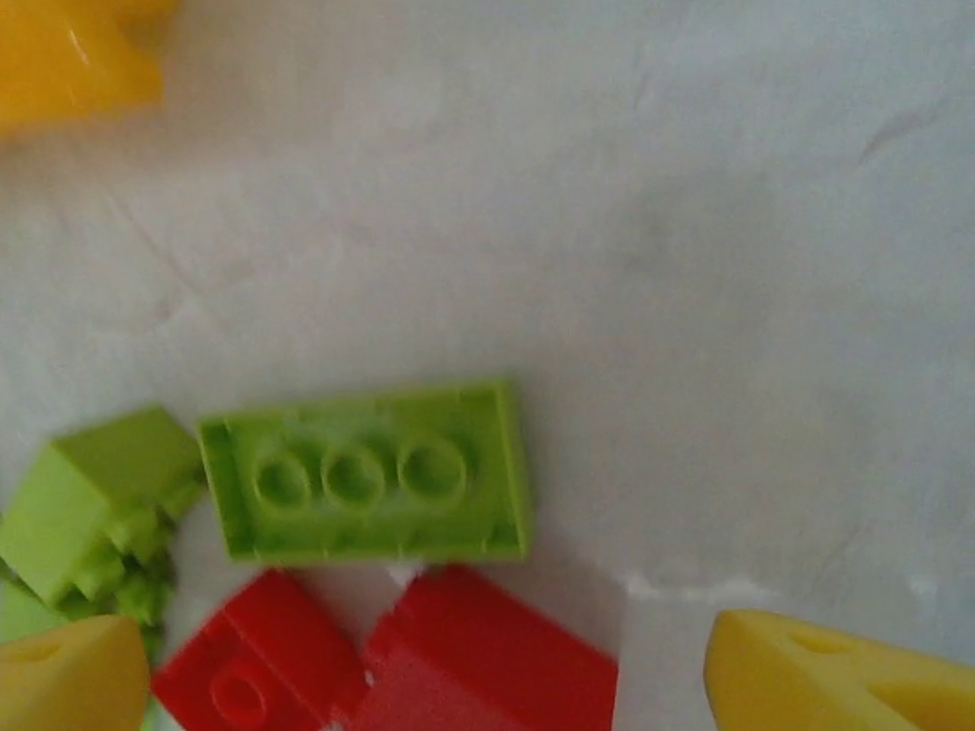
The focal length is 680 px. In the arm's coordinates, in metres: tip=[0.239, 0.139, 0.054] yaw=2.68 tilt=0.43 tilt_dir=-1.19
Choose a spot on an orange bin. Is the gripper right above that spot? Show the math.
Orange bin: at (6, 44)
Spot straight below the gripper: (480, 558)
Error right in the image ≈ -0.069 m
Error up in the image ≈ 0.086 m
Image right, in the arm's axes = (cos(yaw), sin(yaw)) = (cos(2.68), sin(2.68)) = (-0.895, 0.445)
Image up, in the arm's axes = (-sin(yaw), cos(yaw)) = (-0.445, -0.895)
Move = error right * image right + error up * image up = -0.069 * (-0.895, 0.445) + 0.086 * (-0.445, -0.895) = (0.023, -0.108) m
Target = tip + move = (0.239, 0.139) + (0.023, -0.108) = (0.262, 0.031) m
Distance to move = sqrt(0.023^2 + (-0.108)^2) = 0.110 m
Lined up (within 0.02 m)? 0.110 >= 0.02, so no
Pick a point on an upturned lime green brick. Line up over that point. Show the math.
Upturned lime green brick: at (369, 473)
Spot straight below the gripper: (480, 558)
Error right in the image ≈ -0.023 m
Error up in the image ≈ 0.013 m
Image right, in the arm's axes = (cos(yaw), sin(yaw)) = (cos(2.68), sin(2.68)) = (-0.895, 0.445)
Image up, in the arm's axes = (-sin(yaw), cos(yaw)) = (-0.445, -0.895)
Move = error right * image right + error up * image up = -0.023 * (-0.895, 0.445) + 0.013 * (-0.445, -0.895) = (0.015, -0.022) m
Target = tip + move = (0.239, 0.139) + (0.015, -0.022) = (0.254, 0.117) m
Distance to move = sqrt(0.015^2 + (-0.022)^2) = 0.027 m
Lined up to begin with (within 0.02 m)? 0.027 >= 0.02, so no
